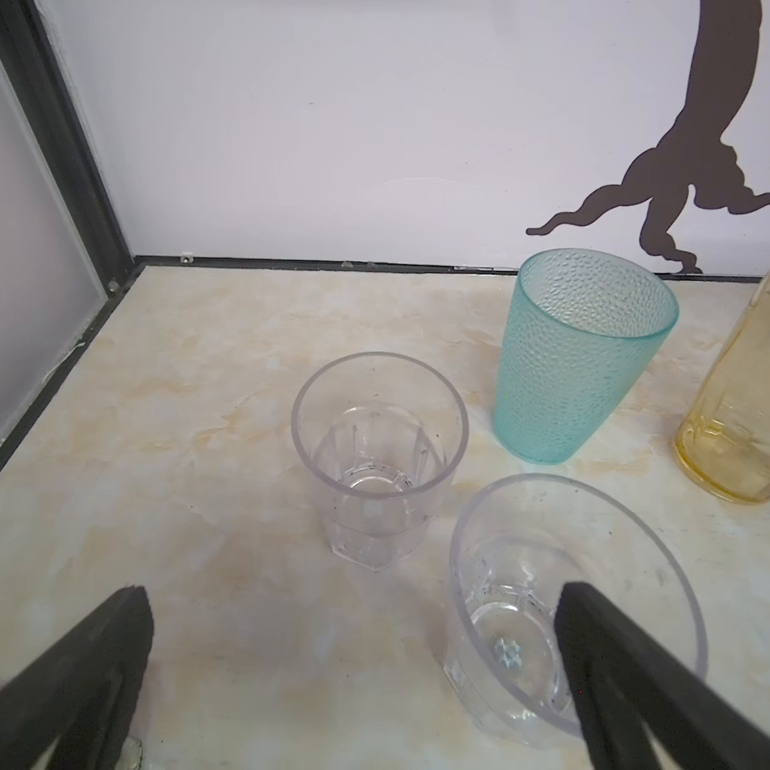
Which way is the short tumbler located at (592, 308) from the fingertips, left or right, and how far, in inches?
right: 6.0
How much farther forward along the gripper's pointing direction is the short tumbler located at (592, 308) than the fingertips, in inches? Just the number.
7.4
